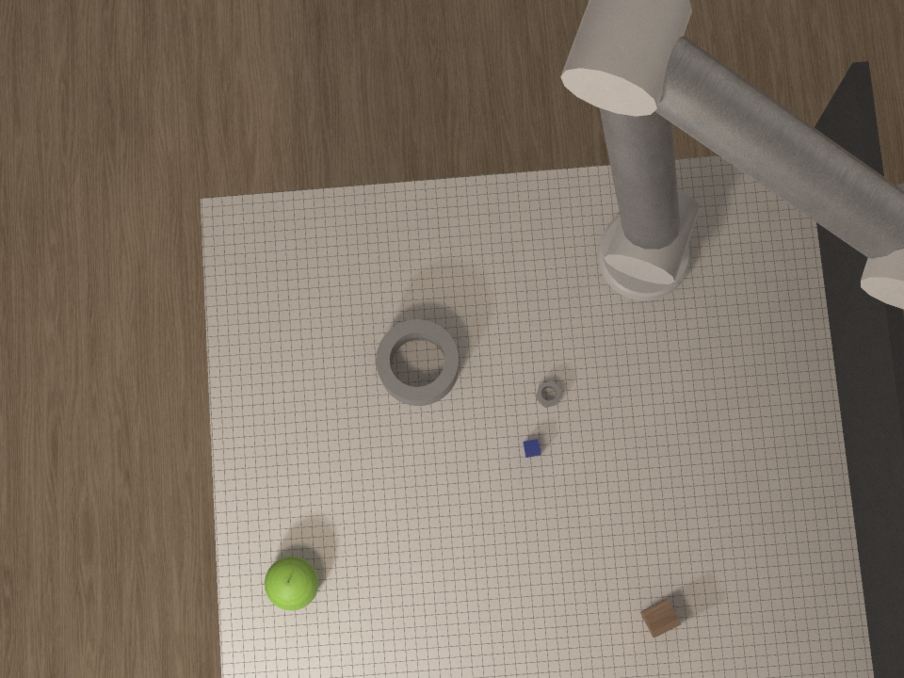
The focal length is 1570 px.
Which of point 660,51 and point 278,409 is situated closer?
point 660,51

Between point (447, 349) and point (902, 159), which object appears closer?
point (447, 349)

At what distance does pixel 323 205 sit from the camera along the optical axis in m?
2.26

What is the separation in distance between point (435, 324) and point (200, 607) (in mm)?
1088

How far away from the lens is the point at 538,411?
7.182 feet

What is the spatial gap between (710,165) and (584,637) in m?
0.69

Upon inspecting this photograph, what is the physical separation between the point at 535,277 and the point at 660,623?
512 mm

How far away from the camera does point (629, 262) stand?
81.76 inches

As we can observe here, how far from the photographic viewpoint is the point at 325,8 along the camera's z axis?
127.42 inches

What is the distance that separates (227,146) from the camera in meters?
3.18

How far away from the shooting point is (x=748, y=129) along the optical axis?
153.7 centimetres

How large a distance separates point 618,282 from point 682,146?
104.1cm

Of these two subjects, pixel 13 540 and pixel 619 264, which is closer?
pixel 619 264

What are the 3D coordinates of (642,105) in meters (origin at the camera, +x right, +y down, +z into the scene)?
(0.185, -0.226, 1.525)

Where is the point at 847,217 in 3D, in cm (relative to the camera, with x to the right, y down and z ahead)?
(39.9, -12.2, 158.2)

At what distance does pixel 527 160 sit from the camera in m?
3.16

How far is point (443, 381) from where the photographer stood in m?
2.15
